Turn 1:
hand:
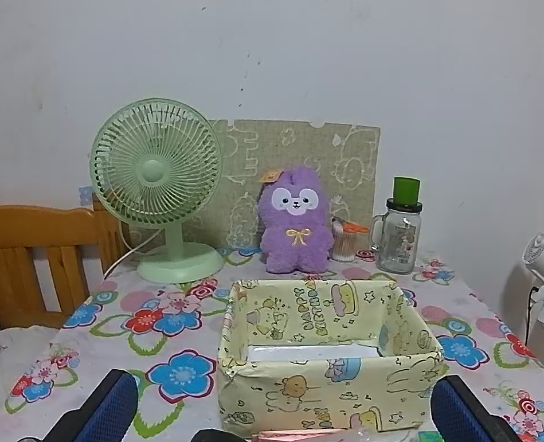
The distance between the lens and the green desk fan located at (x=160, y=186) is 0.527 m.
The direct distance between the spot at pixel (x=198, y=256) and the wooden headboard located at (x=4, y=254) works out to 0.581 m.
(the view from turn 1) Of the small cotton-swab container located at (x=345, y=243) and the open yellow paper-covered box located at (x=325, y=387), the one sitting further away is the small cotton-swab container.
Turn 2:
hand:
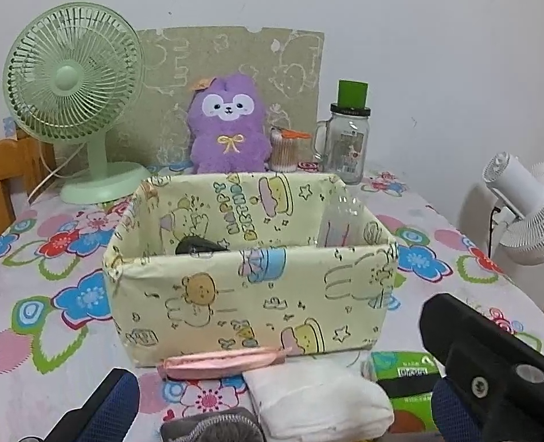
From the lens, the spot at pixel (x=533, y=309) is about 0.318 m away.
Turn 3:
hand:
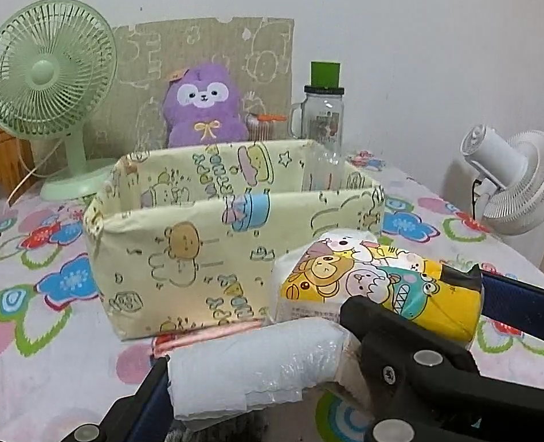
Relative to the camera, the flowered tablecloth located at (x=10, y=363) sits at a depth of 0.200 m.
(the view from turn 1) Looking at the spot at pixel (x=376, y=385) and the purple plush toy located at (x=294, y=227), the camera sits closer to the spot at pixel (x=376, y=385).
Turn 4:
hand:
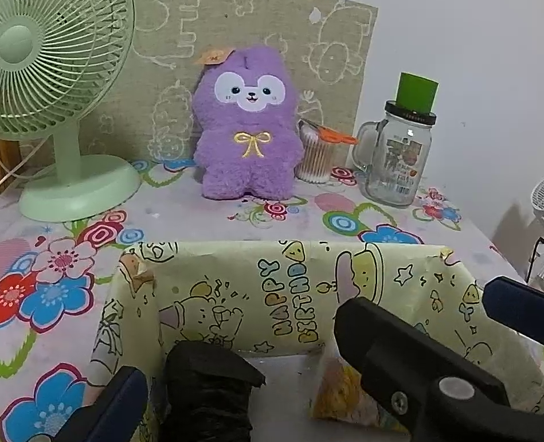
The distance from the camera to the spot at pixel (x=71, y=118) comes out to 0.308 m.
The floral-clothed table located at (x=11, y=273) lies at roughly 0.275 m from the camera.
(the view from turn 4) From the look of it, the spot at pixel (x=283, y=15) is 0.458 m from the camera.
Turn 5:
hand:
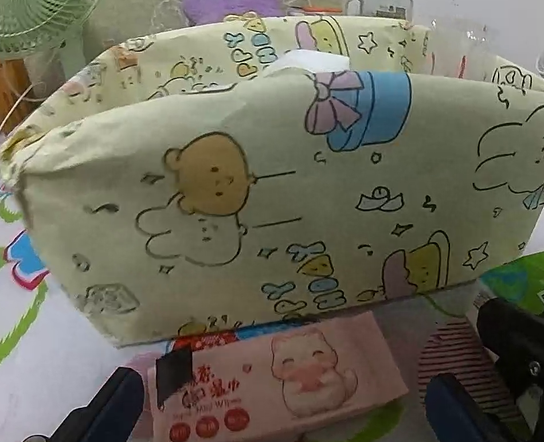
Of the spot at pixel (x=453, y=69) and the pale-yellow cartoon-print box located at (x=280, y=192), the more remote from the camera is the spot at pixel (x=453, y=69).
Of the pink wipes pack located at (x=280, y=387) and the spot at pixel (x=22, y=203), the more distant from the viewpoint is the pink wipes pack located at (x=280, y=387).
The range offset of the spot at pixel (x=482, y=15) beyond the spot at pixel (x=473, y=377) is 0.421 m.
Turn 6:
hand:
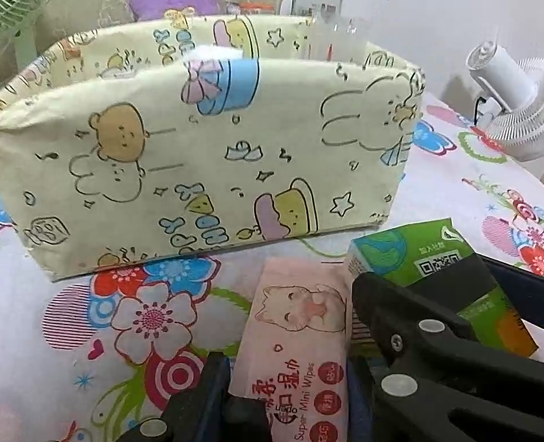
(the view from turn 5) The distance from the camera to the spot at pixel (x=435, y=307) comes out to 0.141 m.
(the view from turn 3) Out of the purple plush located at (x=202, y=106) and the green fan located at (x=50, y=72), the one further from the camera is the purple plush.
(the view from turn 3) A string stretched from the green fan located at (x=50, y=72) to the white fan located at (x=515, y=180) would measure 0.925 m.
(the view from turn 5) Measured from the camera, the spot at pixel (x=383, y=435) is 0.102 m away.
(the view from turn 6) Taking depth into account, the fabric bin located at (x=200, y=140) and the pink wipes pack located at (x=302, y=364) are 0.090 m apart.
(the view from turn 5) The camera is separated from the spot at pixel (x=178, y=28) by 0.511 m.
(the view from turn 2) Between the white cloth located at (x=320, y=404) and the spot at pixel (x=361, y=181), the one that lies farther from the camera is the spot at pixel (x=361, y=181).
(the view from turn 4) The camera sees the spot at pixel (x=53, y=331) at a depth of 0.228 m.
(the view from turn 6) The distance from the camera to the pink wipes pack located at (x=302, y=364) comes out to 0.107 m.
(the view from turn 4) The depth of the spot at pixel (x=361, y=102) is 0.544 m.
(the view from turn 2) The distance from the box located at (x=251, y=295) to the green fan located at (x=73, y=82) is 0.400 m.
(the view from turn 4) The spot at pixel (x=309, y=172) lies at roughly 0.508 m from the camera.
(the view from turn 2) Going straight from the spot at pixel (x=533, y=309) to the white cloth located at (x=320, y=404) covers 0.314 m.
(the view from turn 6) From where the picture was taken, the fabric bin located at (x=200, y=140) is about 0.132 m away.
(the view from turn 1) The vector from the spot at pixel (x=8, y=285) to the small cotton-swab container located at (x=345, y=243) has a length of 0.893 m.
